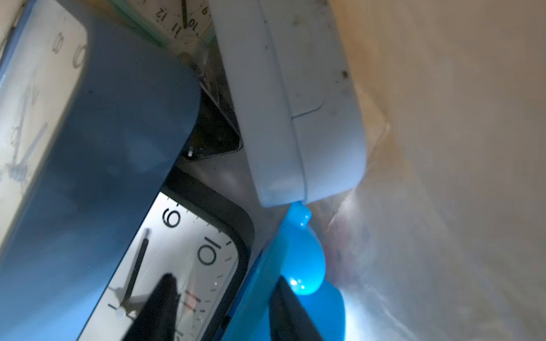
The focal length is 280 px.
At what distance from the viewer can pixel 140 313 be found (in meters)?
0.074

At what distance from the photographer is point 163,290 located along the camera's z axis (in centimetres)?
8.4

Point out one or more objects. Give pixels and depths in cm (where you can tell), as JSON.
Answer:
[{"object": "black-framed clock", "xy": [202, 242], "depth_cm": 15.9}, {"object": "pale blue clock", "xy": [96, 173]}]

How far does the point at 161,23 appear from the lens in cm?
16.2

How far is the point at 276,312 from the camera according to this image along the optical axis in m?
0.087

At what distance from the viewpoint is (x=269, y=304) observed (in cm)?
9.3

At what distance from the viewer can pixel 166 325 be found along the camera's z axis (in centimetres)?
7.9
